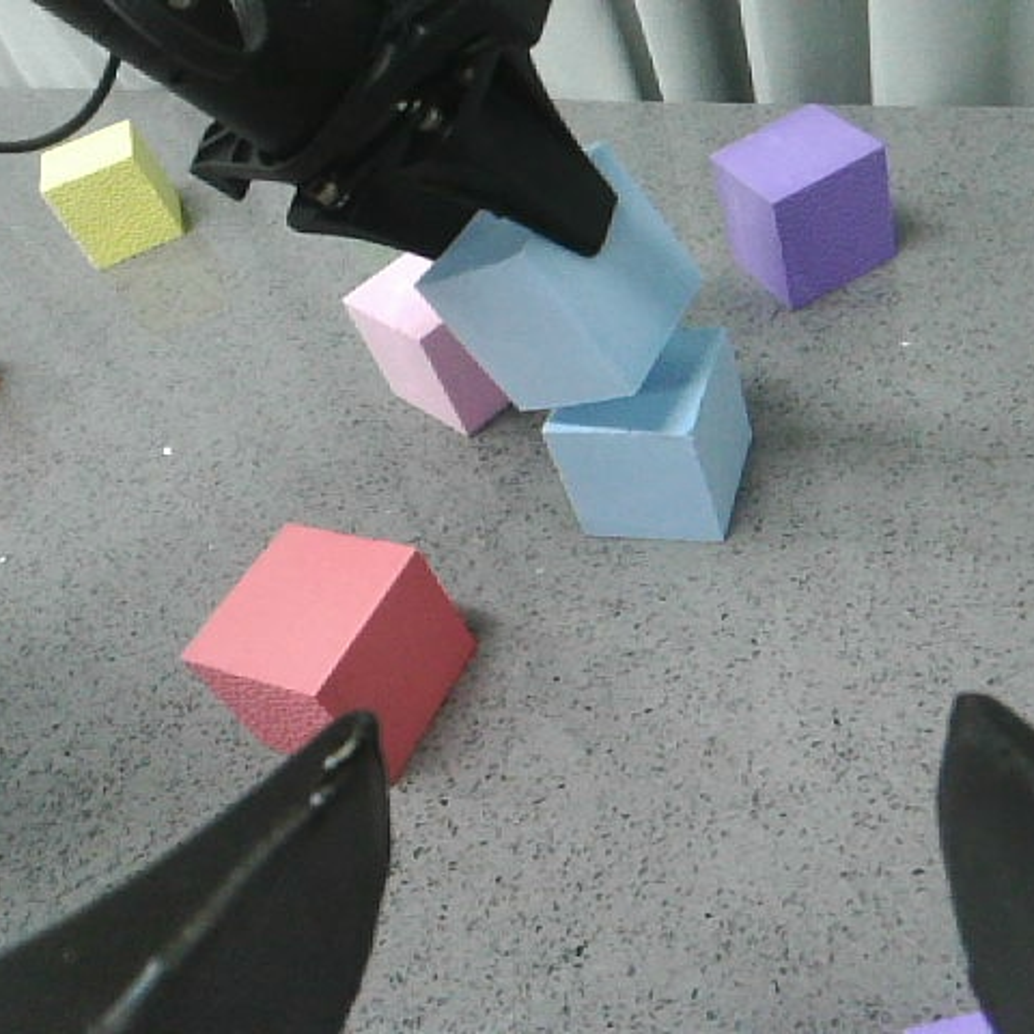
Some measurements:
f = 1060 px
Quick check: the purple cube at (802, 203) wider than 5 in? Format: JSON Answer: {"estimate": false}
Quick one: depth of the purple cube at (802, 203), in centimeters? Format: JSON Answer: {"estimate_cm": 46.9}
